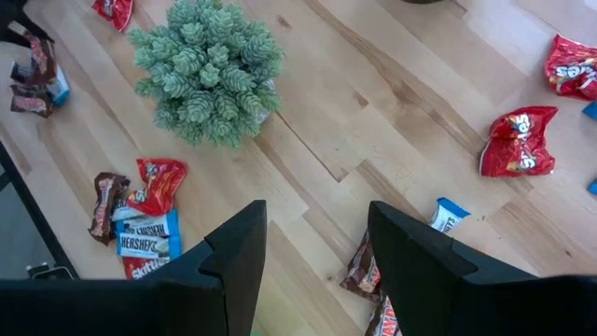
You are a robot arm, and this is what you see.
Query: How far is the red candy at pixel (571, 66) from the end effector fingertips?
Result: 327 millimetres
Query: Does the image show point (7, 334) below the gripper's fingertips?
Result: yes
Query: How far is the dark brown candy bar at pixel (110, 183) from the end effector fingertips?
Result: 390 millimetres
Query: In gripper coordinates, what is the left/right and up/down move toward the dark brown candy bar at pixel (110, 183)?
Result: left by 259 millimetres; down by 108 millimetres
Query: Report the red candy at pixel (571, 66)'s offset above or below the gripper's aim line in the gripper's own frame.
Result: up by 43 millimetres
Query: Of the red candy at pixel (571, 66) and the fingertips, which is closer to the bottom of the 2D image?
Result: the fingertips
